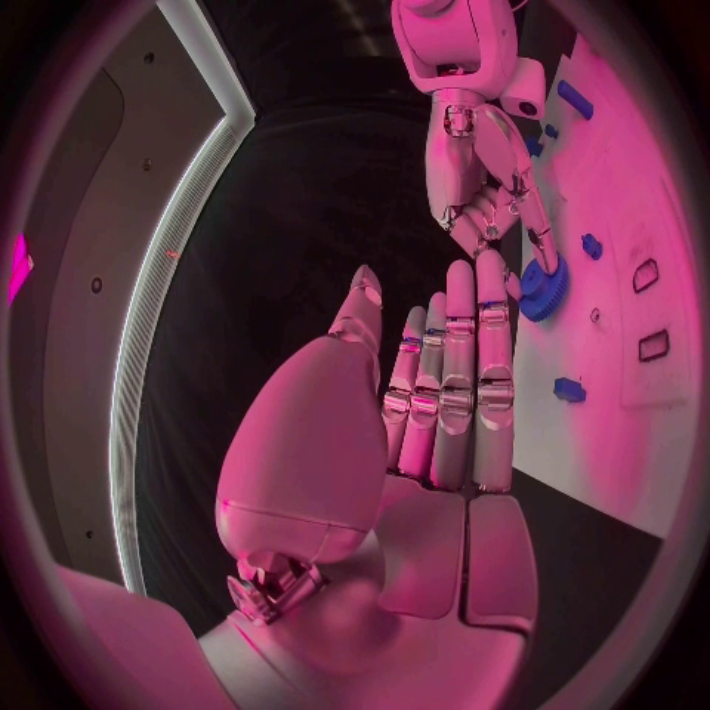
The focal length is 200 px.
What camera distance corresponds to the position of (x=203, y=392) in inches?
24.82

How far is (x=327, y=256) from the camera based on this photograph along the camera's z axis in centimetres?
61.1

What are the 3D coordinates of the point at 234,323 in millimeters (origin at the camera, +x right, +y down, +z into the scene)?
(-452, -94, 650)

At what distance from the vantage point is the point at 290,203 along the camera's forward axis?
2.283ft

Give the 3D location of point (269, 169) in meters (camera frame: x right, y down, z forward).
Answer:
(-0.444, -0.744, 0.785)

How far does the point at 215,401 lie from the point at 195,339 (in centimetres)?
26.8

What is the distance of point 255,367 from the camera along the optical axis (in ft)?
1.963

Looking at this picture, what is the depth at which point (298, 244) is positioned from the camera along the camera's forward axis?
646 millimetres

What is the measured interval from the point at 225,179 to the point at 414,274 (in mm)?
1249

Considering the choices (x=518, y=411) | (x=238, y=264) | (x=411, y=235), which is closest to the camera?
(x=518, y=411)

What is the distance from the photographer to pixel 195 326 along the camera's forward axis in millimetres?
705

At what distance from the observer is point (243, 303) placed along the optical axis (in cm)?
65.6

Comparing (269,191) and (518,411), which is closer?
(518,411)

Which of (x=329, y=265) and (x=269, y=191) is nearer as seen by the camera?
(x=329, y=265)

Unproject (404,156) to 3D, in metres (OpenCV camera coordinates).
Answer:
(0.177, -0.618, 0.625)

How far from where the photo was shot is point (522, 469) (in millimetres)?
147

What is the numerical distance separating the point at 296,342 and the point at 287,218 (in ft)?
1.360

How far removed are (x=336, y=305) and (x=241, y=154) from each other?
3.939ft

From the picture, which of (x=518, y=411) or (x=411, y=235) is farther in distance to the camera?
(x=411, y=235)

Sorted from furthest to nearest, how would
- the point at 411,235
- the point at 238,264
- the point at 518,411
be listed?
the point at 238,264 → the point at 411,235 → the point at 518,411

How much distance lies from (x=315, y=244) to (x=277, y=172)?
489mm

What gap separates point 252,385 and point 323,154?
2.680 feet

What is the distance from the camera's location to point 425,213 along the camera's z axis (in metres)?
0.567
